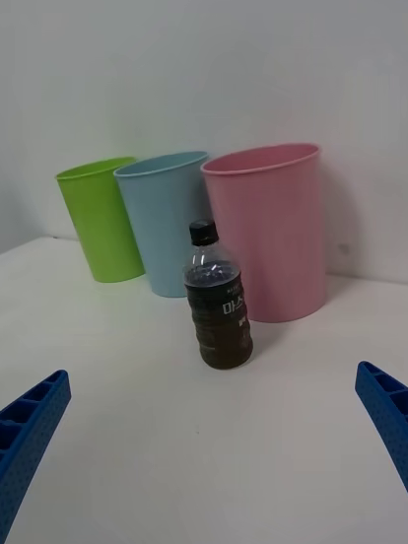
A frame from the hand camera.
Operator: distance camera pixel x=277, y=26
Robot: ~527 mm
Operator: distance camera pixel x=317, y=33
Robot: ~501 mm
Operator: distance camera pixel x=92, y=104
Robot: ~823 mm
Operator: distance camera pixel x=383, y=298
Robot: ~557 mm
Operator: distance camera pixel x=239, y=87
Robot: ~601 mm
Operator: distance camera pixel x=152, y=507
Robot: ~338 mm
